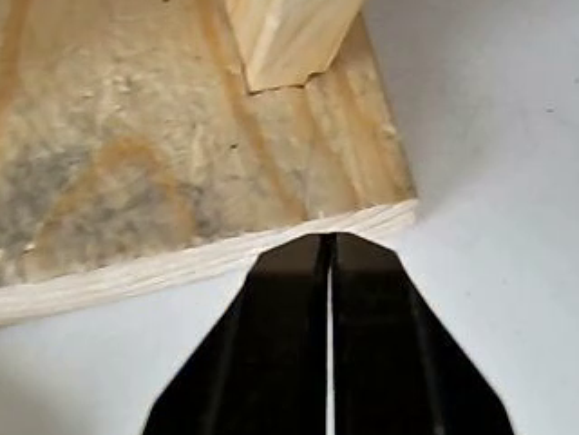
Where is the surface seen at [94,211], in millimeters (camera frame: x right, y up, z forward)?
(-41, 1, 120)

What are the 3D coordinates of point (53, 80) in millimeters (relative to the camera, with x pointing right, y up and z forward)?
(-55, 32, 132)

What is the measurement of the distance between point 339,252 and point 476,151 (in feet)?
0.267

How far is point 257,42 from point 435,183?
0.061 metres

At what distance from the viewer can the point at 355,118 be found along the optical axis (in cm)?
12.7

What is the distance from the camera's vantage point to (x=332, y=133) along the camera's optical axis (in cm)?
12.5

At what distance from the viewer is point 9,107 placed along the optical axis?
13.0 cm

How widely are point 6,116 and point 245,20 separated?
5.9 cm

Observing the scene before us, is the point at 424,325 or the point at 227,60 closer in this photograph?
the point at 424,325

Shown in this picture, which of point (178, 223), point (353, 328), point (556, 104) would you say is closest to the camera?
point (353, 328)

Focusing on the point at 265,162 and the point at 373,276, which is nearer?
the point at 373,276

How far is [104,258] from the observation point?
117 mm

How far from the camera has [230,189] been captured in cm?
12.0

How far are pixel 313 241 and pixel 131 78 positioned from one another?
0.225ft

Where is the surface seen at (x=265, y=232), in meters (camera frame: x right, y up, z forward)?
(-0.005, -0.003, 0.117)

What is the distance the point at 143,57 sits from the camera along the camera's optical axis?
0.133 meters

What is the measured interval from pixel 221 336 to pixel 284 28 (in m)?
0.067

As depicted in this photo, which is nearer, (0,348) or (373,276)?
(373,276)

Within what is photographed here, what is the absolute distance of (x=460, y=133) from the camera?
152 millimetres

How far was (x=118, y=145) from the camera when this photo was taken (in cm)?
12.5

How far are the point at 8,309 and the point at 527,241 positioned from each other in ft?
0.412

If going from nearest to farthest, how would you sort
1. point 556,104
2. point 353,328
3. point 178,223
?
point 353,328
point 178,223
point 556,104

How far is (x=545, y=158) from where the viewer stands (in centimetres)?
14.9
